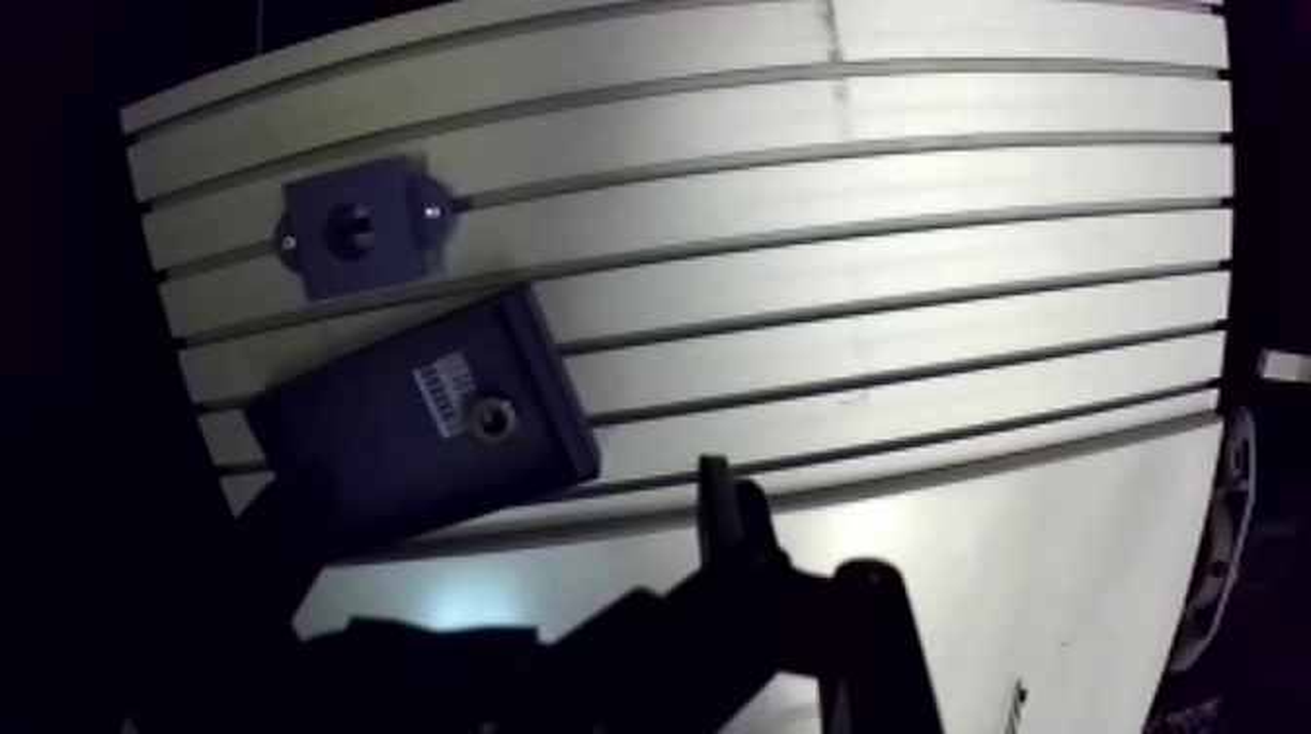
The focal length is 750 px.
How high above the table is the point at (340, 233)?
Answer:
1.5 cm
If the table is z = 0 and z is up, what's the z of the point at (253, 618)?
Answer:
36.3 cm
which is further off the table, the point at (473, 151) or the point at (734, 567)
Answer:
The point at (734, 567)
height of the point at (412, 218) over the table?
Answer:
2.0 cm
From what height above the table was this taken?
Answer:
44.6 cm
